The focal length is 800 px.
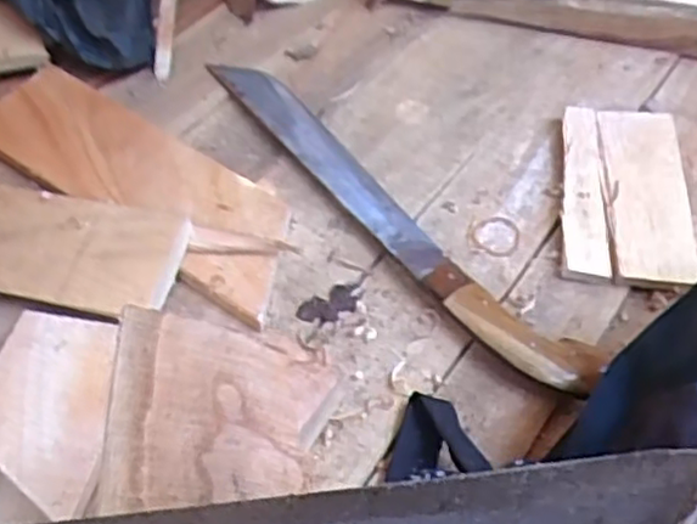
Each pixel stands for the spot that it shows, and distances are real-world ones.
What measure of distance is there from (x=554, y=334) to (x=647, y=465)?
37.9cm

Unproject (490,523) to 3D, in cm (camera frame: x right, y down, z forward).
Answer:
(3.7, 6.8, 20.8)

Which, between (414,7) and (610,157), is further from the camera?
(414,7)

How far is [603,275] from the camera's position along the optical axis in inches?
23.15

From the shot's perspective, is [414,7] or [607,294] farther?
[414,7]

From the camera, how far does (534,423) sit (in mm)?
527

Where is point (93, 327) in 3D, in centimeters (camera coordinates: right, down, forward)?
(-17.3, 4.4, 54.2)

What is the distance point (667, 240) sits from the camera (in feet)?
2.009

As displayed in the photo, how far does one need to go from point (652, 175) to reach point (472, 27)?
0.827 feet

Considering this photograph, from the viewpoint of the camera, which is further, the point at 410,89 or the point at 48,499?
the point at 410,89

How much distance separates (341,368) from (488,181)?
21.5 cm

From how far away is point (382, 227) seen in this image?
1.979 feet

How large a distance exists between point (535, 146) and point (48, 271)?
406 mm

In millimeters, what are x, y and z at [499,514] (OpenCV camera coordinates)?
(39, 65, 207)

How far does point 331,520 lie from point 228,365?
12.9 centimetres

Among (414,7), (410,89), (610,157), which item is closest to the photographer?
(610,157)

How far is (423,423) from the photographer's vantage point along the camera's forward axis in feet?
1.651

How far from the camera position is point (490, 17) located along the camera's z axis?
796 mm

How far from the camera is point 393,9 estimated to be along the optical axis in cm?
80.8

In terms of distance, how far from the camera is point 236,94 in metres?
0.714

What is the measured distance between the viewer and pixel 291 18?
0.789 meters

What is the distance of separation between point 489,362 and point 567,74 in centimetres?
33.9

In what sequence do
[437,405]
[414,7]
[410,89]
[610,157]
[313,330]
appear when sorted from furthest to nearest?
[414,7], [410,89], [610,157], [313,330], [437,405]
